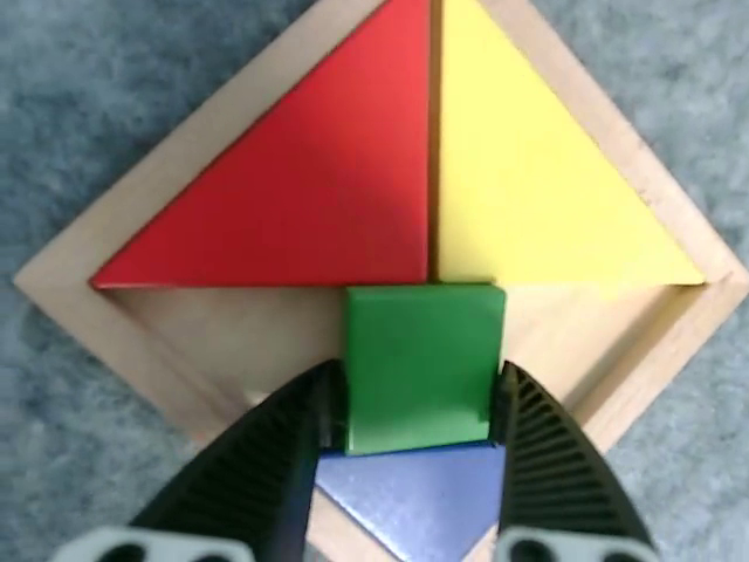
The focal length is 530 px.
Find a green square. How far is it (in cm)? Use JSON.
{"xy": [424, 367], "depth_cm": 11.1}
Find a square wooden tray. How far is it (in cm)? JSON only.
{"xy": [107, 317], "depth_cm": 10.9}
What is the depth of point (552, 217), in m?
0.124
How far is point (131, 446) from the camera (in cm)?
11.5
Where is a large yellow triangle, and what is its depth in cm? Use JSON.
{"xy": [527, 189], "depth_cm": 12.2}
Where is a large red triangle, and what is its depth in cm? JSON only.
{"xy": [317, 199], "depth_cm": 11.1}
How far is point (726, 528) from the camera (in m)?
0.147
